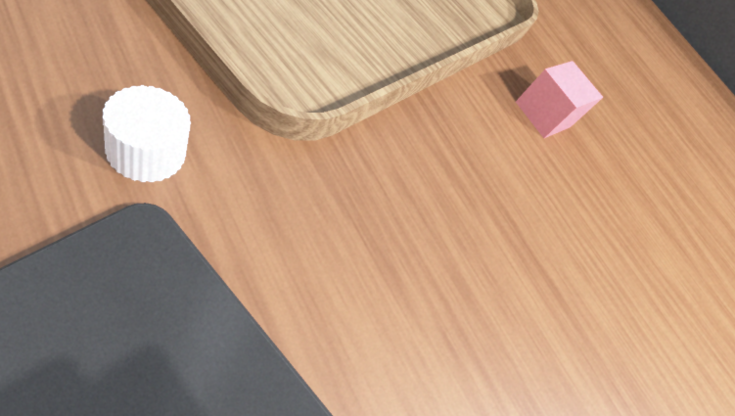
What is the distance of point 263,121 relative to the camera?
23.6cm

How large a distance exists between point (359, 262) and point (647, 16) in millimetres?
400

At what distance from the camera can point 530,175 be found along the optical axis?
0.964 ft

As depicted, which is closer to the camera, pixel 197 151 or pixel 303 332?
pixel 303 332

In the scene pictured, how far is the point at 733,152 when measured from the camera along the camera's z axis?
39.6 centimetres

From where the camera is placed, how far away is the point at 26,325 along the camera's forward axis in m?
0.16

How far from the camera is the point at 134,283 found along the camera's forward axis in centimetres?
17.8

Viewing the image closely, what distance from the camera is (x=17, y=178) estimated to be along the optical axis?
7.44 inches

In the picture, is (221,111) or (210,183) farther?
(221,111)

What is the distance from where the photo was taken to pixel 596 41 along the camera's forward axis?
1.318 feet

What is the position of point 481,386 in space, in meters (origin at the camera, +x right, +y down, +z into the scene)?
(0.048, 0.075, 0.216)

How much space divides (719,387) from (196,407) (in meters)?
0.26

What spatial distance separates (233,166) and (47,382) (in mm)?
105

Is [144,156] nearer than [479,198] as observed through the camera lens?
Yes

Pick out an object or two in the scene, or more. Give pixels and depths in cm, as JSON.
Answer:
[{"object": "block", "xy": [558, 99], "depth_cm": 29.9}, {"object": "phone", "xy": [128, 346], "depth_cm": 16.7}, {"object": "cap", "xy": [145, 133], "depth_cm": 19.1}]

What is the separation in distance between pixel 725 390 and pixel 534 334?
11.9 cm

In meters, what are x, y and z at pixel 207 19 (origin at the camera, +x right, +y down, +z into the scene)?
(-0.079, -0.093, 0.257)

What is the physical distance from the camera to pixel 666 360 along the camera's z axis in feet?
0.86
